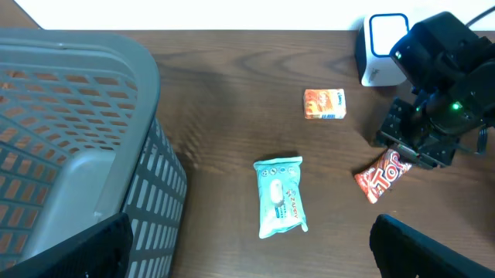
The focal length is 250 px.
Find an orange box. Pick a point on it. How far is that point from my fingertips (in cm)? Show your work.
Where the fingertips would meet: at (246, 228), depth ≈ 9.5 cm
Orange box: at (326, 100), depth ≈ 47.6 cm
Forward = object depth - fingertip depth = 47.6 - 9.5 = 38.1 cm
Right of the fingertips ≈ 14.7 cm
Down from the fingertips ≈ -11.0 cm
Distance = sqrt(forward^2 + right^2 + down^2) = sqrt(38.1^2 + 14.7^2 + (-11.0)^2) = 42.3 cm
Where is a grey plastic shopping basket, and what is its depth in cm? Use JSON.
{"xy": [90, 165], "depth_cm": 46.0}
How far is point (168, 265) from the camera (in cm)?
37.4
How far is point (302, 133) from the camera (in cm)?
48.2
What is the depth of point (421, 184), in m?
0.431
